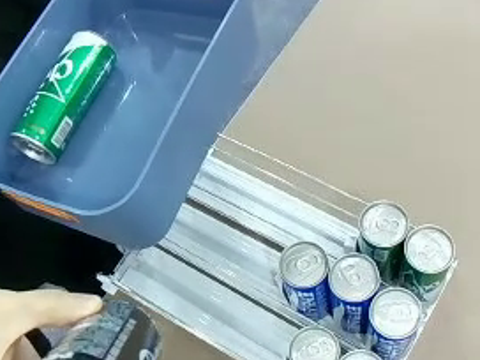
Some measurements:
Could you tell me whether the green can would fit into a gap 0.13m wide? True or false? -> true
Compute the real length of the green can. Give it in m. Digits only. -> 0.135
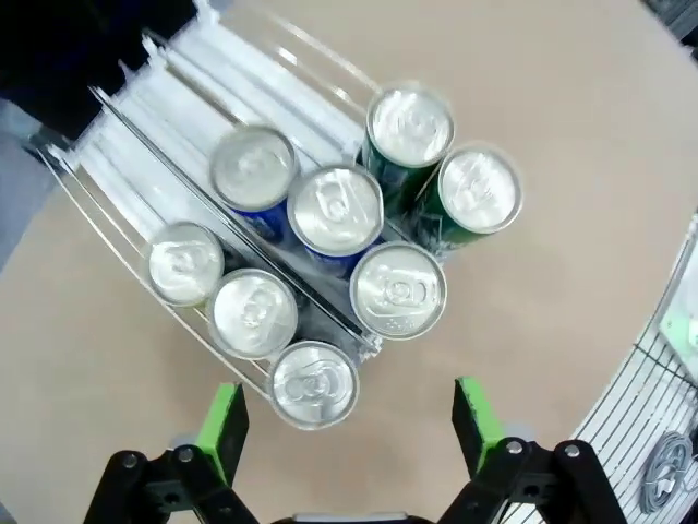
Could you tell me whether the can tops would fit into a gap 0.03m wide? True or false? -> false
